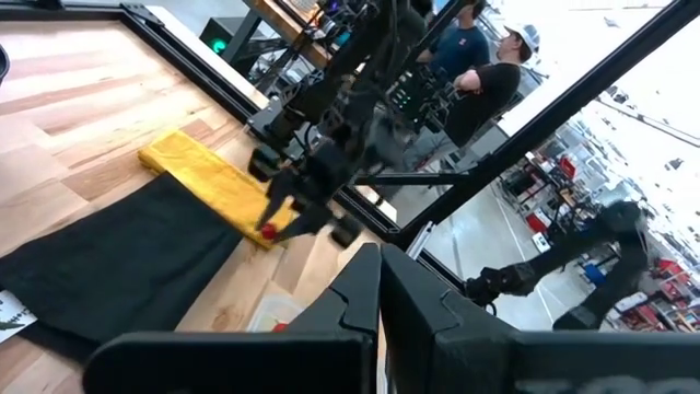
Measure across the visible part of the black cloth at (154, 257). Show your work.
Physical span: about 22.9 cm
Endpoints: (37, 317), (225, 222)
Span in the image = sqrt((225 - 37)^2 + (317 - 222)^2) = 211 px
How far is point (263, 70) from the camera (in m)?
2.41
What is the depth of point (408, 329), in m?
0.07
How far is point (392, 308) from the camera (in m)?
0.09
